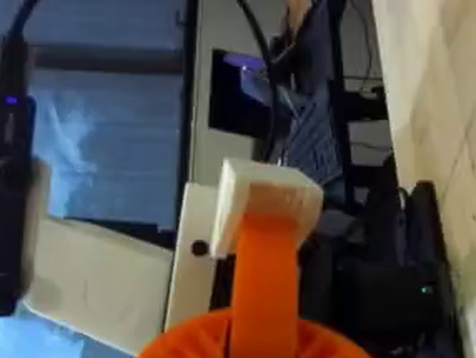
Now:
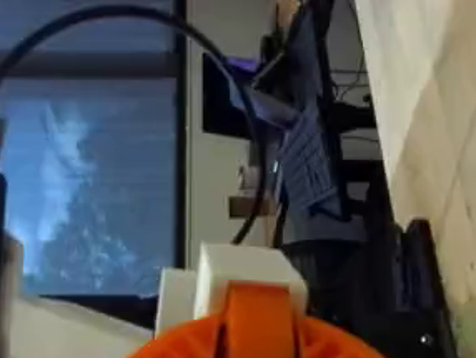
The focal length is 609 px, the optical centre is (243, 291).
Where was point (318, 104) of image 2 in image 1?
[329, 87]
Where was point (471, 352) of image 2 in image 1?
[469, 298]
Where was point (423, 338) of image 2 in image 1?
[424, 289]
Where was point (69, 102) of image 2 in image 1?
[76, 92]
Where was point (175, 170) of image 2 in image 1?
[178, 164]
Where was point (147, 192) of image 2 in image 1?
[149, 184]
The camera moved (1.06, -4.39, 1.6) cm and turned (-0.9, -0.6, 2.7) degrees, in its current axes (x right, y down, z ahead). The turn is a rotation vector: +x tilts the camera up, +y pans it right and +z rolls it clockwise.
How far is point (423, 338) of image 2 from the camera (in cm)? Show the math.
In image 1: (424, 289)
Lens distortion: small
With the camera's turn undone = (424, 289) rotated by (0.9, 0.6, -2.7) degrees = (430, 271)
Shift in y = 271 − 338 = -67 px
Pixels from centre = 271 − 291 = -20 px
Depth = (focal length × move down − pixels from centre × move ahead) ÷ shift = (609 × (-4.39) − (-20) × 1.6) ÷ (-67) = (-2673.51 − (-32)) ÷ (-67) = -2641.51 ÷ (-67) = 39.4 cm
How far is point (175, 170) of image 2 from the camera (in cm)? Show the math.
In image 1: (178, 164)
Lens distortion: small
With the camera's turn undone = (178, 164) rotated by (0.9, 0.6, -2.7) degrees = (178, 157)
Shift in y = 157 − 170 = -13 px
Pixels from centre = 157 − 291 = -134 px
Depth = (focal length × move down − pixels from centre × move ahead) ÷ shift = (609 × (-4.39) − (-134) × 1.6) ÷ (-13) = (-2673.51 − (-214.4)) ÷ (-13) = -2459.11 ÷ (-13) = 189.2 cm
